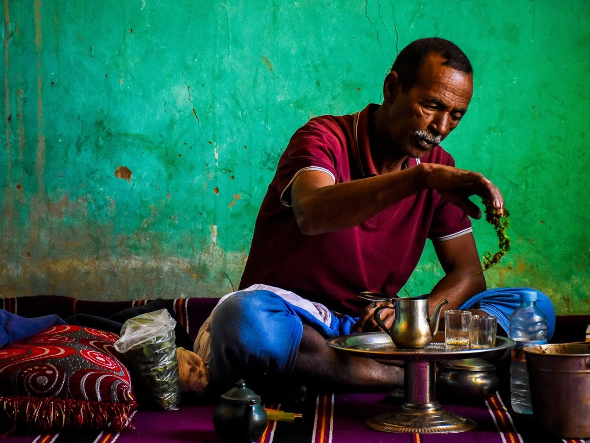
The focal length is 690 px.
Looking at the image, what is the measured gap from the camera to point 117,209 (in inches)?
162

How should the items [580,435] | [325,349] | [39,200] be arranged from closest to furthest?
1. [580,435]
2. [325,349]
3. [39,200]

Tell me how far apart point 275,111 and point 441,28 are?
45.2 inches

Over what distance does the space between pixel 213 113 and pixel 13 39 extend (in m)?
1.27

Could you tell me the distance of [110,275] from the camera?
13.5 feet

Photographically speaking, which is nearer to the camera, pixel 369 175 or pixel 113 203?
pixel 369 175

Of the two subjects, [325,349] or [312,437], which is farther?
[325,349]

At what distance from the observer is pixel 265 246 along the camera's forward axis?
3.09 meters

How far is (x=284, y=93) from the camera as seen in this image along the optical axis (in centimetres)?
420

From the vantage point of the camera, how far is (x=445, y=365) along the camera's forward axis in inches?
104

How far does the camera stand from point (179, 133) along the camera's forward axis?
4.14 meters

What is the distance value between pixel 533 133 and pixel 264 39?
176cm

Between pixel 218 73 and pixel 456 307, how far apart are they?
2.04m

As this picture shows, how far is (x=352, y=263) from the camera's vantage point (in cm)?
300

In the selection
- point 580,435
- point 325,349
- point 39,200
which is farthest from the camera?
point 39,200

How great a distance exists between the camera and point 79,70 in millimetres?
4104

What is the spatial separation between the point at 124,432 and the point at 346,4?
2.92 meters

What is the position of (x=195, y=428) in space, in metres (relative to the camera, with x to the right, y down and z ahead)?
(-0.34, 0.71, 2.36)

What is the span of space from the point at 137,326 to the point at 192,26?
7.02ft

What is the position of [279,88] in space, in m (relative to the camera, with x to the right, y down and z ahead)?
(-0.09, -0.81, 4.20)

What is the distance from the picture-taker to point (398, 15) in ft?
13.9

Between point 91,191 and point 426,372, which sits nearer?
point 426,372

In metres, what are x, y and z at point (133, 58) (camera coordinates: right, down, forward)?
(-0.97, -0.98, 4.12)
